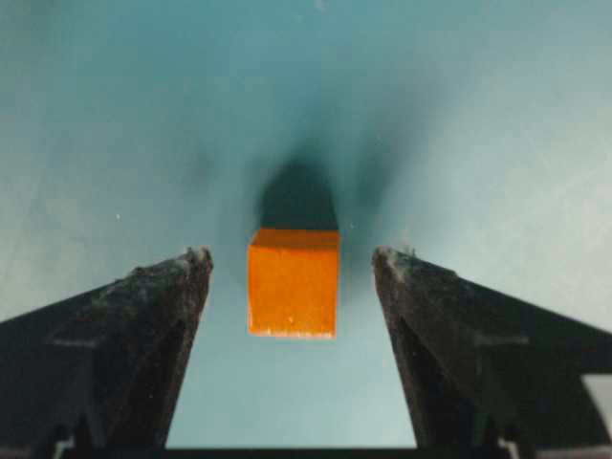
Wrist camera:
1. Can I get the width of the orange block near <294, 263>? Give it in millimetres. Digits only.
24
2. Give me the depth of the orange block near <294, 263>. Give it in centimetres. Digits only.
16.6
